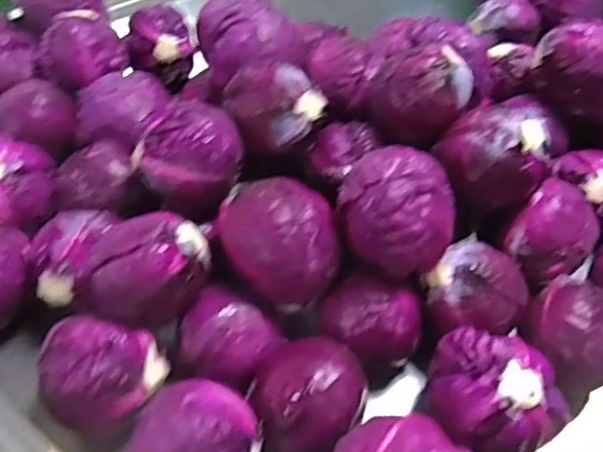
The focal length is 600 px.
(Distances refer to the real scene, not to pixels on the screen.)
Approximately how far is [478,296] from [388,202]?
0.12 metres

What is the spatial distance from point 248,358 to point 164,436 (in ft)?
0.35

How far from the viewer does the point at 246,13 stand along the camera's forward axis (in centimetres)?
66.7

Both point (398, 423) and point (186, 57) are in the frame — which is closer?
point (398, 423)

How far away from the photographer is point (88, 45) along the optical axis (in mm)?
747

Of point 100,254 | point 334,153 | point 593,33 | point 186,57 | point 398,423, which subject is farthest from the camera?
point 186,57

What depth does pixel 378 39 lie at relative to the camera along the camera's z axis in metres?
0.84

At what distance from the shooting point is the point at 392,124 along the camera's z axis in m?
0.61

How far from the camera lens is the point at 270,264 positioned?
0.52 meters

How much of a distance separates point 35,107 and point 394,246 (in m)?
0.47

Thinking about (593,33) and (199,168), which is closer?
(199,168)

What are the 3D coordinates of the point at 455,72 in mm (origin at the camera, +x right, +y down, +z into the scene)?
(151, -151, 591)

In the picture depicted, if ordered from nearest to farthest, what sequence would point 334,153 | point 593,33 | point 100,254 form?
point 100,254 < point 334,153 < point 593,33

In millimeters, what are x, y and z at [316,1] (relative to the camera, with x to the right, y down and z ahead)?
(30, -434, 1162)

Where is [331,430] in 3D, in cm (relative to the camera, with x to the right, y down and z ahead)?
(2.5, 17.4, 51.0)

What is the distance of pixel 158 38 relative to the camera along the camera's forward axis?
0.83 m

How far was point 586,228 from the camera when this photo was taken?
1.985ft

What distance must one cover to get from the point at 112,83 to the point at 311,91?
0.846 ft

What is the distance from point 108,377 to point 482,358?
30.6 centimetres

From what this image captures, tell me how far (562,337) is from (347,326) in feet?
0.63

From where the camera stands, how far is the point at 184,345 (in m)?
0.53

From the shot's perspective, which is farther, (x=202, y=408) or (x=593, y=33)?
(x=593, y=33)

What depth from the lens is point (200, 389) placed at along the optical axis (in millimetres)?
488
